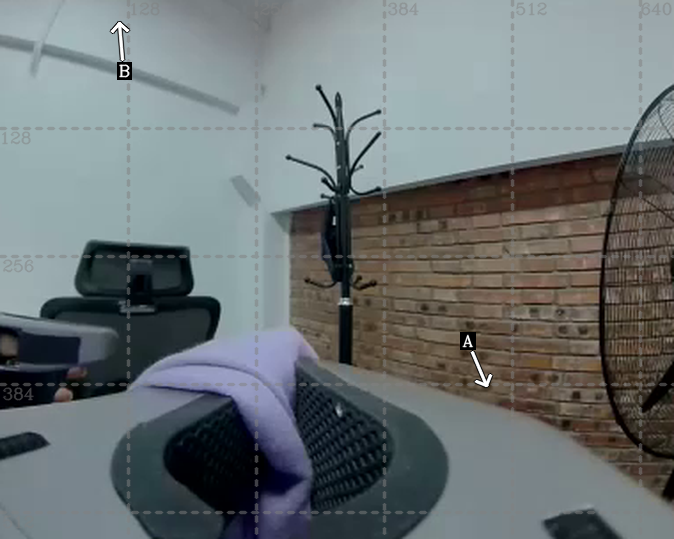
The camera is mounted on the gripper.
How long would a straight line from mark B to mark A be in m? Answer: 2.518 m
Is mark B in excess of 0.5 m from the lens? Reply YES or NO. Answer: YES
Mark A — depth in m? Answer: 1.000 m
